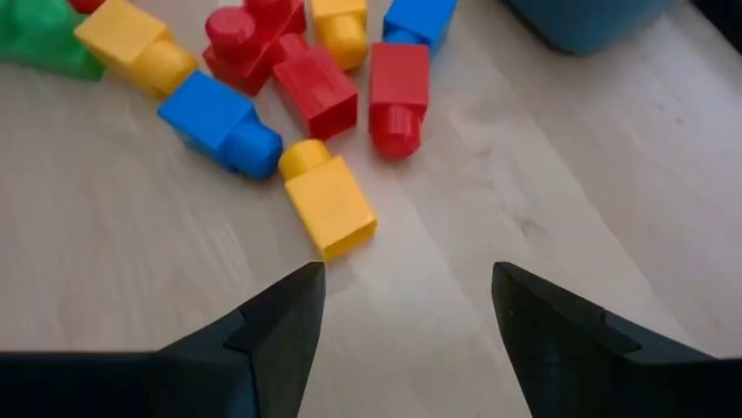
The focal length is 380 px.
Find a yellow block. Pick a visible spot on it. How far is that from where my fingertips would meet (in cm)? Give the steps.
Where the fingertips would meet: pixel (409, 275), depth ≈ 10.9 cm
Yellow block: pixel (327, 202), depth ≈ 17.7 cm
Forward = object depth - fingertip depth = 17.7 - 10.9 = 6.8 cm
Right of the fingertips ≈ -3.2 cm
Down from the fingertips ≈ -2.3 cm
Straight-line distance = √(forward² + right² + down²) = √(6.8² + (-3.2)² + (-2.3)²) = 7.9 cm
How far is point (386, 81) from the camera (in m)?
0.197
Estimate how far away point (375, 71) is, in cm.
19.9
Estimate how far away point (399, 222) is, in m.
0.208
